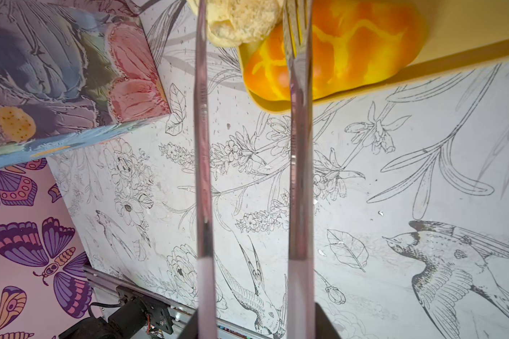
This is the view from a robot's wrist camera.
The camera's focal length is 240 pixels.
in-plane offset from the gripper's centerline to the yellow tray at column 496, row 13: Right: 13.4cm and up: 10.5cm.
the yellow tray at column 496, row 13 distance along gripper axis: 10.1cm.
